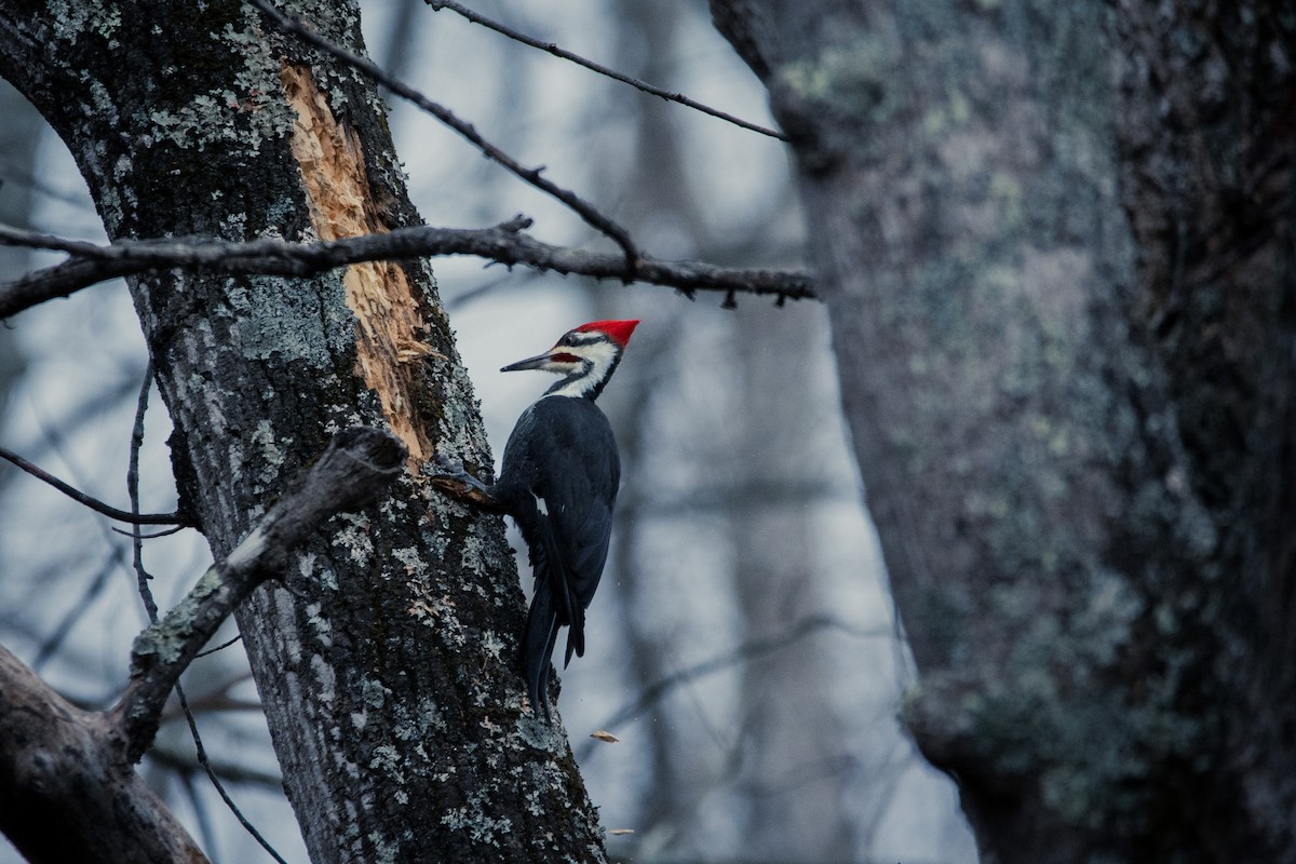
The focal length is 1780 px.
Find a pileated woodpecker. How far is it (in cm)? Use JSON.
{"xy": [563, 493], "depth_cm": 181.9}
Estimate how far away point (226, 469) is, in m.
1.271
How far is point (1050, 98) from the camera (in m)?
0.962
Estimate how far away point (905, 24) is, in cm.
96.4
